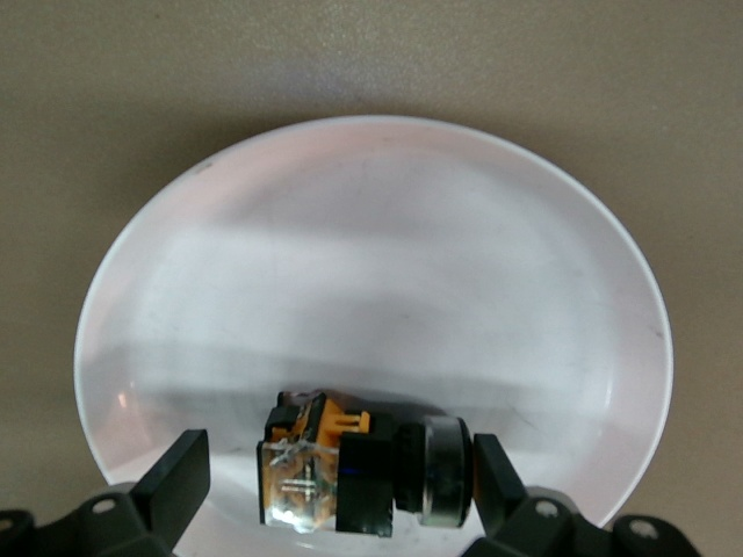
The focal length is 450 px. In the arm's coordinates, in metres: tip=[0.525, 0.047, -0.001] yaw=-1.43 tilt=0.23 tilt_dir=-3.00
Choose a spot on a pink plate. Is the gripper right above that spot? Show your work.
Pink plate: pixel (373, 255)
Where the gripper would land: (344, 443)
Error right in the image: about 0.010 m
Error up in the image: about 0.071 m
Image right, in the arm's axes = (cos(yaw), sin(yaw)) = (cos(-1.43), sin(-1.43)) = (0.140, -0.990)
Image up, in the arm's axes = (-sin(yaw), cos(yaw)) = (0.990, 0.140)
Move = error right * image right + error up * image up = 0.010 * (0.140, -0.990) + 0.071 * (0.990, 0.140) = (0.072, 0.000) m
Target = tip + move = (0.525, 0.047) + (0.072, 0.000) = (0.597, 0.047) m
Length of the move = sqrt(0.072^2 + 0.000^2) = 0.072 m
Lined up (within 0.02 m)? 0.072 >= 0.02, so no
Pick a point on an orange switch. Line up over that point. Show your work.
Orange switch: pixel (365, 475)
Where the gripper would land: (344, 443)
Error right in the image: about 0.007 m
Error up in the image: about 0.010 m, after correcting for the viewing angle (in raw pixels, the point is below the landing spot)
Image right, in the arm's axes = (cos(yaw), sin(yaw)) = (cos(-1.43), sin(-1.43)) = (0.140, -0.990)
Image up, in the arm's axes = (-sin(yaw), cos(yaw)) = (0.990, 0.140)
Move = error right * image right + error up * image up = 0.007 * (0.140, -0.990) + 0.010 * (0.990, 0.140) = (0.011, -0.006) m
Target = tip + move = (0.525, 0.047) + (0.011, -0.006) = (0.536, 0.041) m
Length of the move = sqrt(0.011^2 + (-0.006)^2) = 0.013 m
Lined up already (within 0.02 m)? 0.013 < 0.02, so yes
